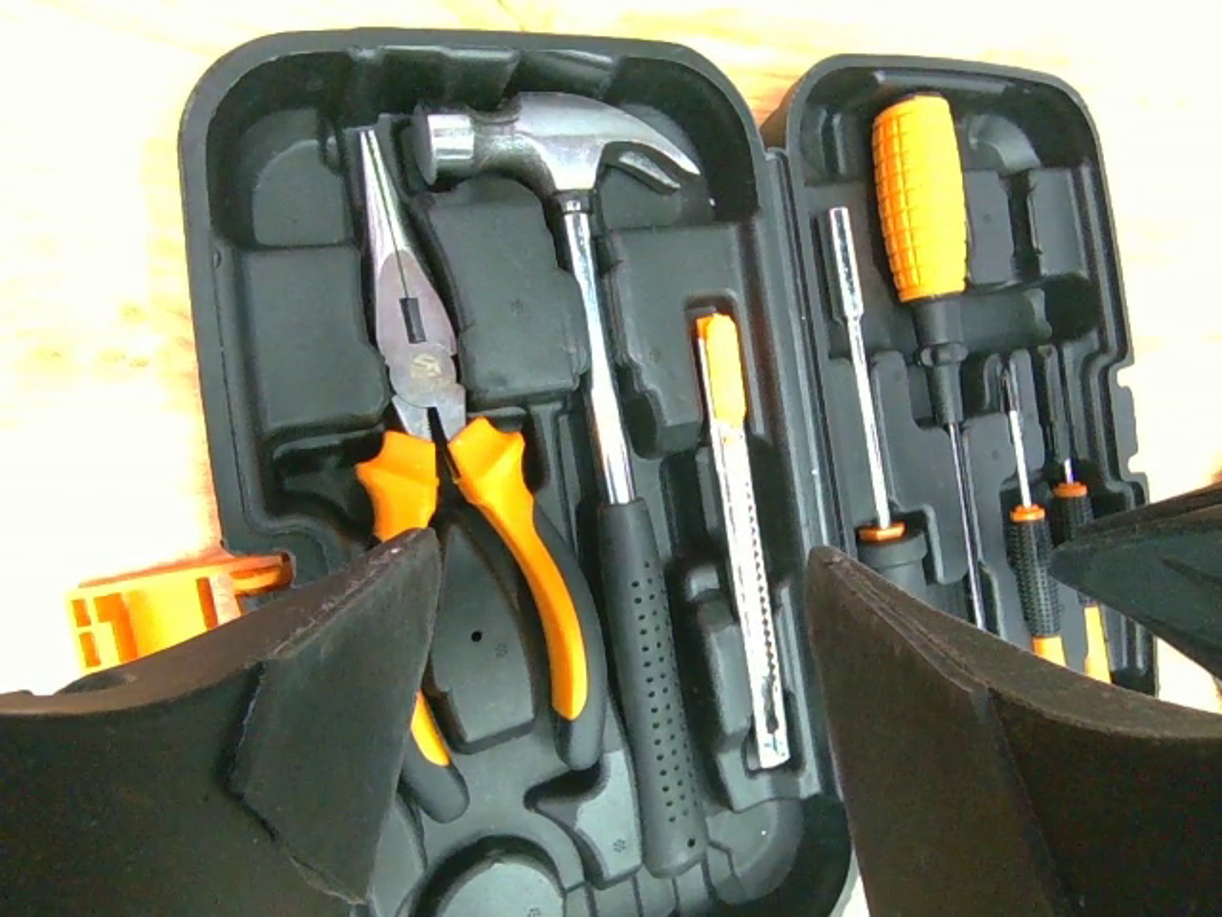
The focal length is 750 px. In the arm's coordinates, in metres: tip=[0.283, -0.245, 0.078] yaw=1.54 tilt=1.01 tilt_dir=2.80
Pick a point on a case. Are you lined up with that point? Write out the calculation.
Case: pixel (545, 841)
Spot straight below the gripper: (551, 548)
Error right in the picture ≈ 0.007 m
Error up in the picture ≈ -0.081 m
Picture right, in the arm's axes = (cos(yaw), sin(yaw)) = (cos(1.54), sin(1.54)) = (0.031, 1.000)
Picture up, in the arm's axes = (-sin(yaw), cos(yaw)) = (-1.000, 0.031)
Move = error right · picture right + error up · picture up = 0.007 · (0.031, 1.000) + (-0.081) · (-1.000, 0.031) = (0.081, 0.004) m
Target = tip + move = (0.283, -0.245) + (0.081, 0.004) = (0.364, -0.241) m
Distance to move = √(0.081² + 0.004²) = 0.081 m
Lined up (within 0.02 m)? 0.081 ≥ 0.02, so no
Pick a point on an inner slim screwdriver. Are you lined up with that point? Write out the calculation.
Inner slim screwdriver: pixel (1028, 539)
Spot straight below the gripper: (551, 548)
Error right in the picture ≈ 0.175 m
Error up in the picture ≈ 0.002 m
Picture right, in the arm's axes = (cos(yaw), sin(yaw)) = (cos(1.54), sin(1.54)) = (0.031, 1.000)
Picture up, in the arm's axes = (-sin(yaw), cos(yaw)) = (-1.000, 0.031)
Move = error right · picture right + error up · picture up = 0.175 · (0.031, 1.000) + 0.002 · (-1.000, 0.031) = (0.003, 0.175) m
Target = tip + move = (0.283, -0.245) + (0.003, 0.175) = (0.286, -0.070) m
Distance to move = √(0.003² + 0.175²) = 0.175 m
Lined up (within 0.02 m)? 0.175 ≥ 0.02, so no
